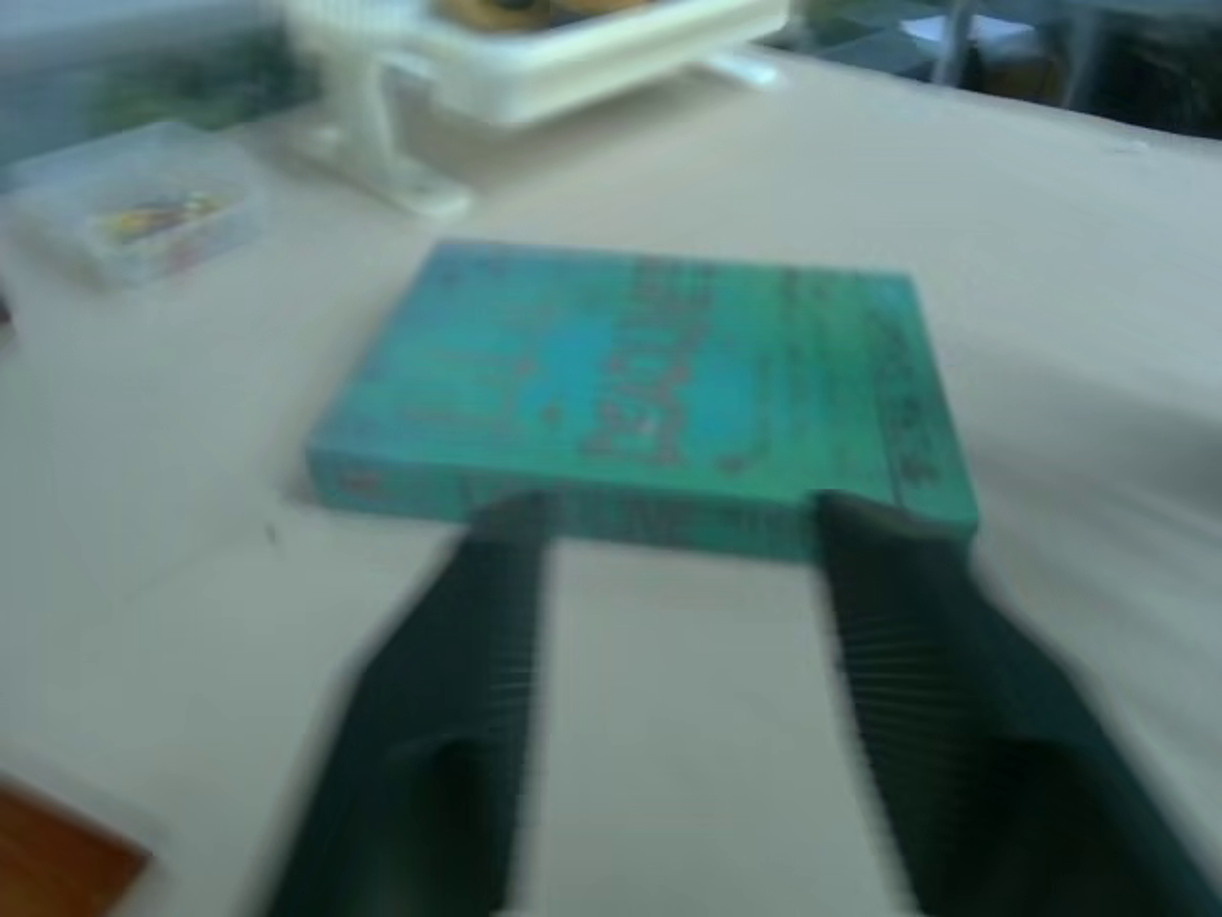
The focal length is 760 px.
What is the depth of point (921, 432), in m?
0.289
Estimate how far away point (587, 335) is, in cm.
33.9
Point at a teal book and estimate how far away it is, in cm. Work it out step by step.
Pixel: (680, 396)
Endpoints: (349, 379), (951, 426)
Span in the image = √((951 − 349)² + (426 − 379)²) = 604 px
Real span ≈ 24.6 cm
Distance = focal length × real span / span in the image = 760 × 24.6 / 604 = 31.0 cm
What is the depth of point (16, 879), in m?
0.208
